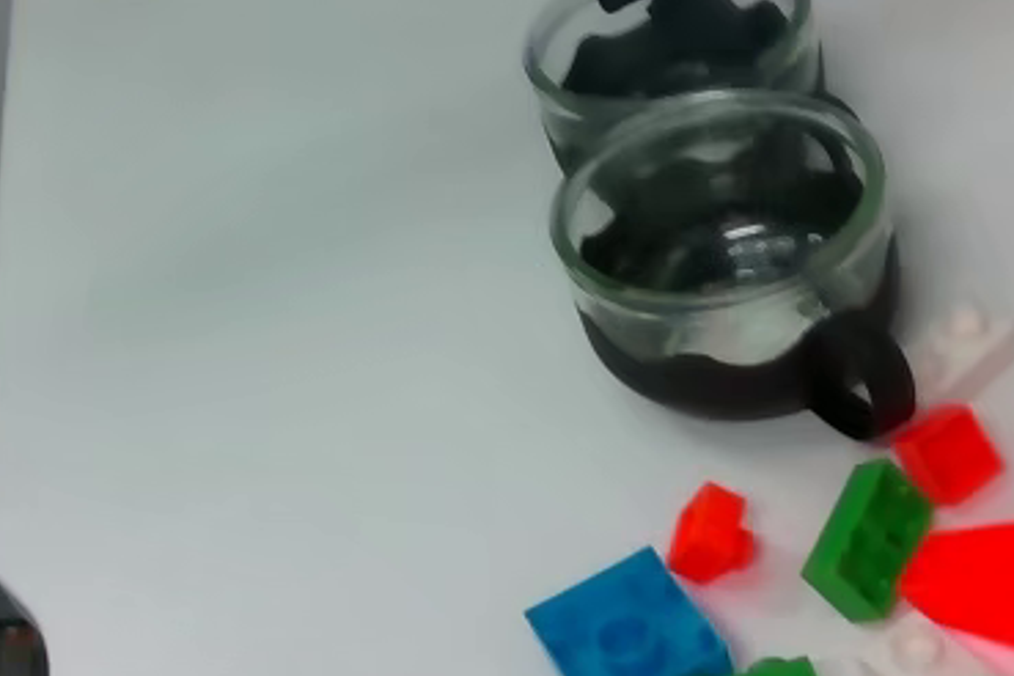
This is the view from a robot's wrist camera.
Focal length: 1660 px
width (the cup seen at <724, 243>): 7.0 centimetres.
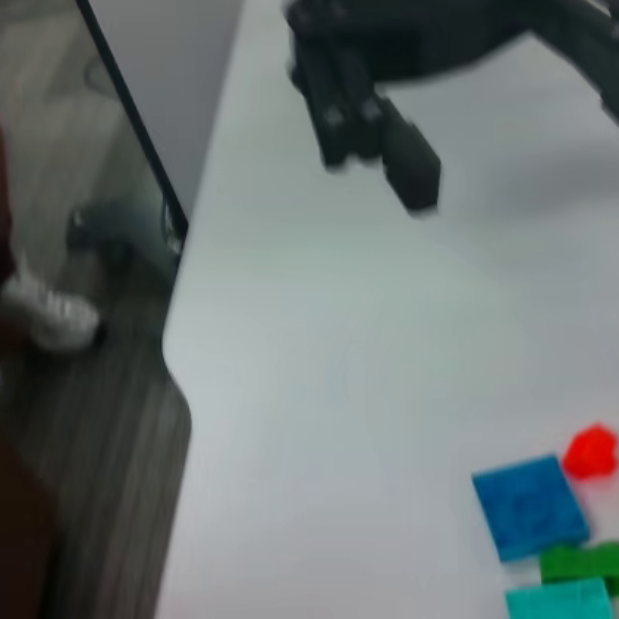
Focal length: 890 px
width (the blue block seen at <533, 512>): 3.1 centimetres.
